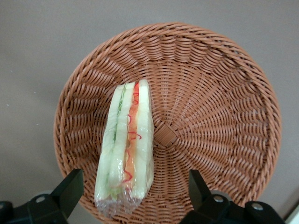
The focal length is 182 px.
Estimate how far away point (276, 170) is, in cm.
30.0
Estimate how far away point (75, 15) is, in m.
0.261
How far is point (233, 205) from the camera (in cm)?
10.5
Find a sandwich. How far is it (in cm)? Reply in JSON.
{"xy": [126, 149], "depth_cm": 18.5}
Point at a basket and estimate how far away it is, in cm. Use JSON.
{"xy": [220, 116], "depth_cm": 26.6}
